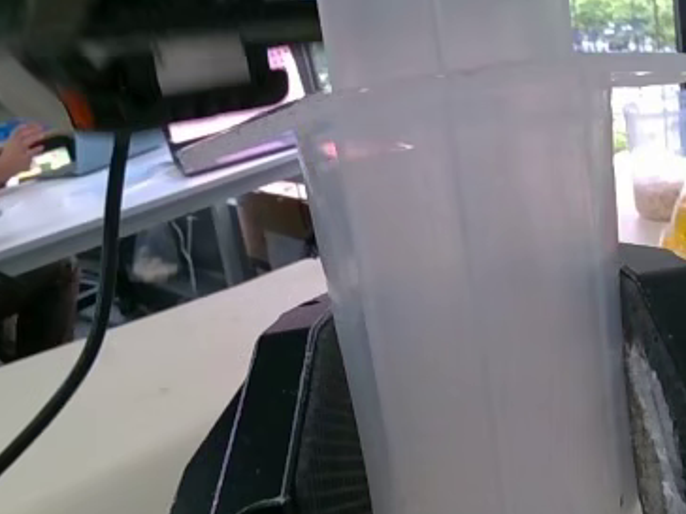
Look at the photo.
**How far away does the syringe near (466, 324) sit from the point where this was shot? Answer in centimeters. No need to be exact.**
8 centimeters

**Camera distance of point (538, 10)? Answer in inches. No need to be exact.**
3 inches

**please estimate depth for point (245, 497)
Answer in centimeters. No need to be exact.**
6 centimeters

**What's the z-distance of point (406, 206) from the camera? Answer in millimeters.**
77 millimeters

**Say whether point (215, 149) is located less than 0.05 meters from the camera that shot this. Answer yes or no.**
no

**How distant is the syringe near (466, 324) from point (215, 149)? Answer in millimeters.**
34 millimeters

